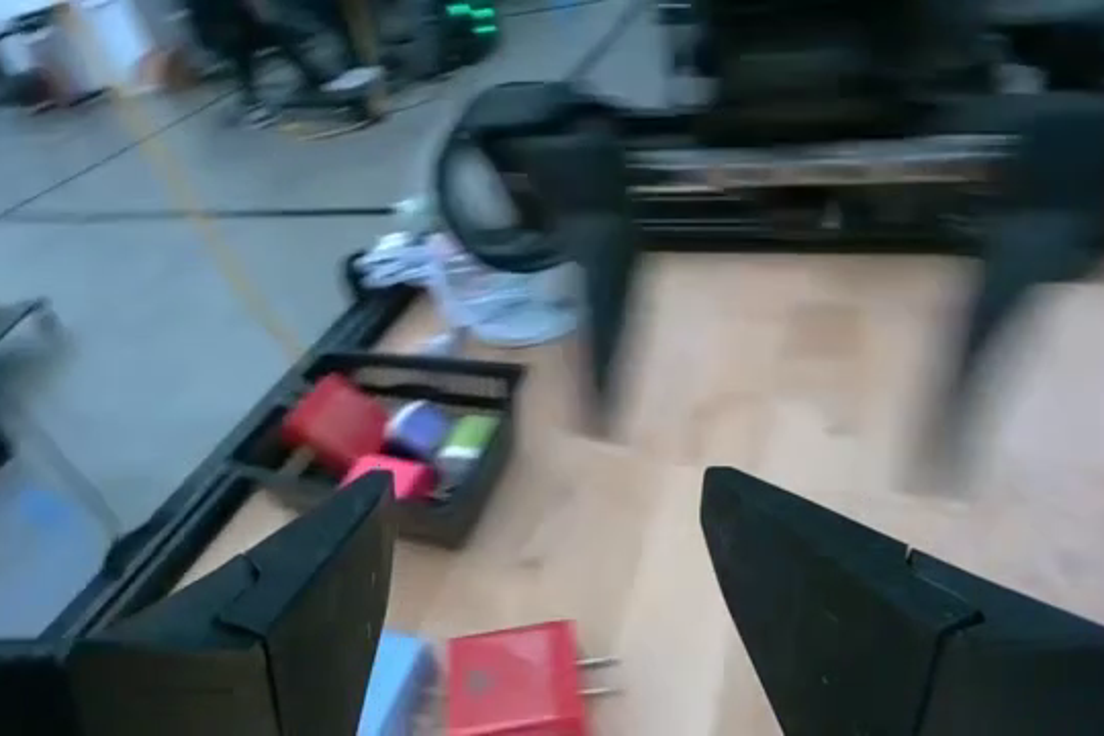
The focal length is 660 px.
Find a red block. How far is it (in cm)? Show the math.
Position in the image: (516, 675)
Endpoints: (446, 677), (581, 677)
Span in the image = 581 - 446 = 135 px
Actual span ≈ 5.6 cm
Distance = focal length * actual span / span in the image = 660 * 5.6 / 135 = 27.4 cm
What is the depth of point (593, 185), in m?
0.178
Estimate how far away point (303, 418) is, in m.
0.404
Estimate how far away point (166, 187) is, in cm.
414.5
